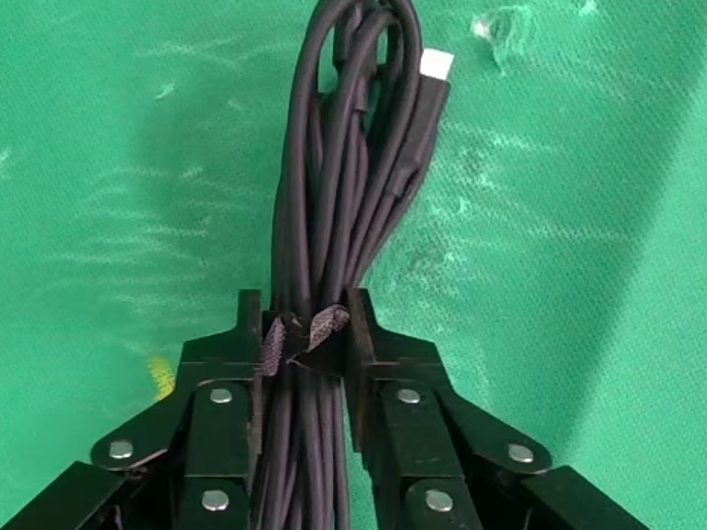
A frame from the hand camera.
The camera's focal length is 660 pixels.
**Question:** depth from camera for the point at (585, 111)
A. 17 cm
B. 24 cm
C. 12 cm
D. 34 cm
**Answer:** A. 17 cm

**Question:** I want to know how far the point at (271, 249) is from the camera.
A. 8 cm
B. 31 cm
C. 16 cm
**Answer:** C. 16 cm

**Question:** Looking at this photo, what's the depth of the point at (521, 32)?
A. 98 cm
B. 30 cm
C. 55 cm
D. 17 cm
**Answer:** D. 17 cm

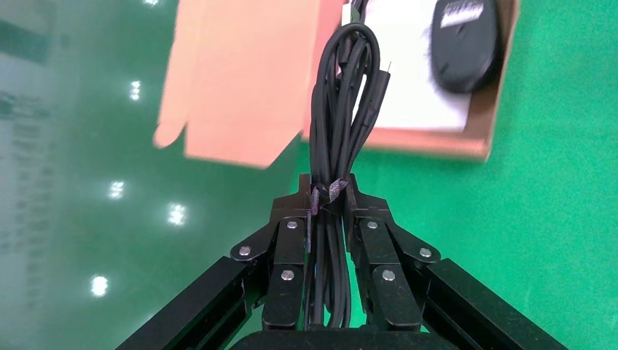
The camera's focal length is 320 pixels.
**Question:** depth from camera for the point at (338, 201)
A. 16 cm
B. 8 cm
**Answer:** A. 16 cm

**Question:** I want to know how far the point at (284, 285) is from the camera.
A. 9 cm
B. 16 cm
**Answer:** A. 9 cm

**Question:** Looking at this photo, what's the depth of the point at (404, 289)?
A. 15 cm
B. 9 cm
C. 5 cm
D. 26 cm
**Answer:** B. 9 cm

